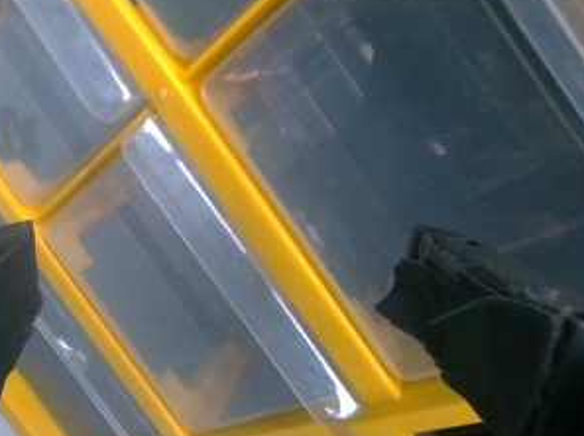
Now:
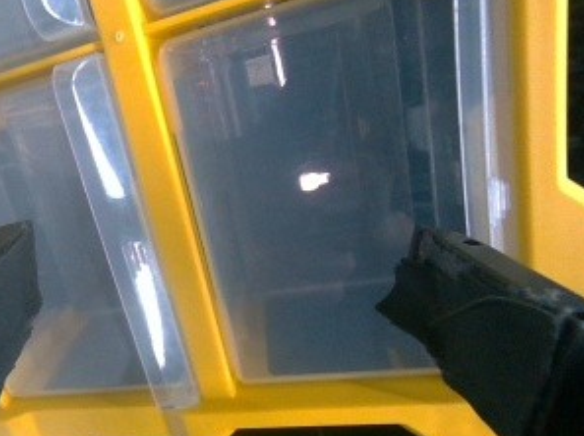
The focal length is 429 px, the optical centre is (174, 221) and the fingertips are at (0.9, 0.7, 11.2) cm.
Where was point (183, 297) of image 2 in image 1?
[307, 308]
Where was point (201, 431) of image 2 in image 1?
out of view
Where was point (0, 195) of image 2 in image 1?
[142, 256]
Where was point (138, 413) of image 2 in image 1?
[307, 432]
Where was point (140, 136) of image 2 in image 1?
[210, 171]
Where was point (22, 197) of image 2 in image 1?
[158, 253]
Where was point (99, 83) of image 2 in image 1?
[158, 139]
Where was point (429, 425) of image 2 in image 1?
out of view
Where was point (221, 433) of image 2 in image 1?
out of view
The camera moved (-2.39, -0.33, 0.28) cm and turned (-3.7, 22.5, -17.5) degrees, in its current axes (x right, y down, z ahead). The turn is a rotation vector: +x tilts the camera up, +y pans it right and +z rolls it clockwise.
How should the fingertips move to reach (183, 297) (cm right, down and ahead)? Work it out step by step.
Match in image 1: (307, 308)
Lens distortion: small
Without the rotation = (307, 308) rotated by (3.7, -22.5, 17.5) degrees = (110, 287)
Disparity in x = 110 − 183 = -73 px
Pixels from centre = 110 − 174 = -64 px
Depth = (focal length × move right − pixels from centre × move ahead) ÷ disparity = (429 × (-2.39) − (-64) × 0.28) ÷ (-73) = (-1025.31 − (-17.92)) ÷ (-73) = -1007.39 ÷ (-73) = 13.8 cm
Right of the camera = (x − centre x) × depth ÷ focal length = (183 − 174) × 13.8 ÷ 429 = 0.3 cm
Down from the camera = (y − centre y) × depth ÷ focal length = (297 − 221) × 13.8 ÷ 429 = 2.4 cm
From the fingertips = (right, down, depth) − fingertips = (0.3, 2.4, 13.8) − (0.9, 0.7, 11.2) = (-0.6, 1.7, 2.6) cm
Between the fingers? no
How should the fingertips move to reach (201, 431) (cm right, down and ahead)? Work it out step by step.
Match in image 1: out of view, so can't triangulate
Estimated depth ≈ 14.6 cm
Right of the camera = (x − centre x) × depth ÷ focal length = (201 − 174) × 14.6 ÷ 429 = 0.9 cm
Down from the camera = (y − centre y) × depth ÷ focal length = (431 − 221) × 14.6 ÷ 429 = 7.1 cm
From the fingertips = (right, down, depth) − fingertips = (0.9, 7.1, 14.6) − (0.9, 0.7, 11.2) = (0.0, 6.4, 3.4) cm
Between the fingers? no
